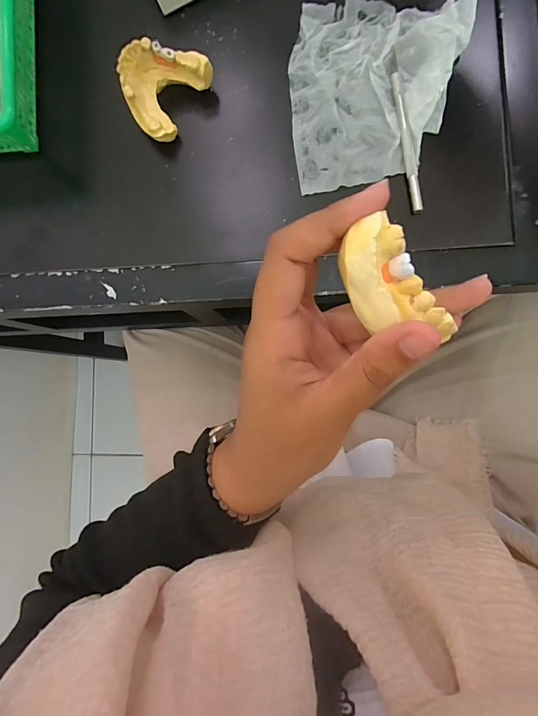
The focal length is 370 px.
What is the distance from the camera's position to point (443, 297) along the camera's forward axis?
0.528 ft

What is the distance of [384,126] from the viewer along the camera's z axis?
11.92 inches

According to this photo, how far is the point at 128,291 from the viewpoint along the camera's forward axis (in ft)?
1.031

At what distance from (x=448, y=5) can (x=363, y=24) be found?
6.5 centimetres

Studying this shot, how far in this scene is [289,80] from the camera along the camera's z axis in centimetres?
31.4

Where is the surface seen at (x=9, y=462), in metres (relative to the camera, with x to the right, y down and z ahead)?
(-0.569, 0.230, 0.816)

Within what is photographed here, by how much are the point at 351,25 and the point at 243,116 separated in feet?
0.377

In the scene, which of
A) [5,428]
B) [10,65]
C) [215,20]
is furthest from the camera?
[5,428]

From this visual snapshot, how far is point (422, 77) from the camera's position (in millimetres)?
299

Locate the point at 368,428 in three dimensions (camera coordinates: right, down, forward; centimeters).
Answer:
(11.4, 8.1, 42.6)

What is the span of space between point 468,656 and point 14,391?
945mm

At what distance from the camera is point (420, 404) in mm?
426

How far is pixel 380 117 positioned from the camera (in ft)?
0.996

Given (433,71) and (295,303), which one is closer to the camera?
(295,303)

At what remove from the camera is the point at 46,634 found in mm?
178

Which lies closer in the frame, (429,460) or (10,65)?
(10,65)

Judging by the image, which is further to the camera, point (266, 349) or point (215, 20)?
point (215, 20)

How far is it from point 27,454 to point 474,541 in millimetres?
967

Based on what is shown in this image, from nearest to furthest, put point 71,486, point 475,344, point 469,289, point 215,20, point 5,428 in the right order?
point 469,289 < point 215,20 < point 475,344 < point 5,428 < point 71,486

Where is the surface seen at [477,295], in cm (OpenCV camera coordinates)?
(8.7, -2.6, 15.6)

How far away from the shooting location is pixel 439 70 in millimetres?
296

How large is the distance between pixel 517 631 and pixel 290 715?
91 mm

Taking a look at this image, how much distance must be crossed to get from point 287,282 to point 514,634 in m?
0.160
